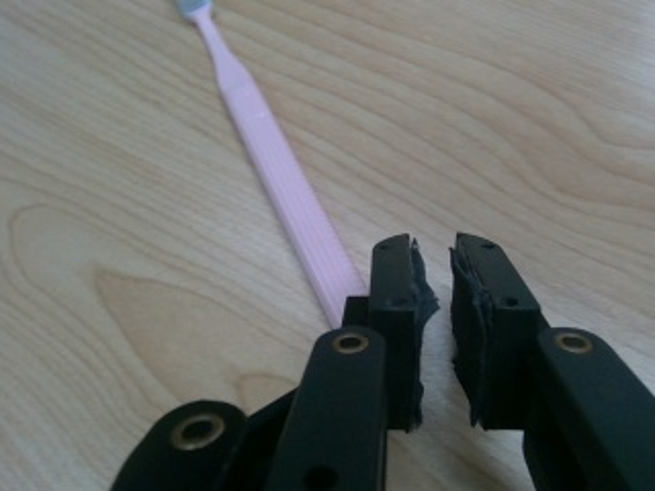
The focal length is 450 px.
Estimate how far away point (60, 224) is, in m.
0.141
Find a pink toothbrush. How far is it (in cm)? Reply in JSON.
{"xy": [330, 271], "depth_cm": 11.7}
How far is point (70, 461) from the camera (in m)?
0.107
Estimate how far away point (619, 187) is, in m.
0.132
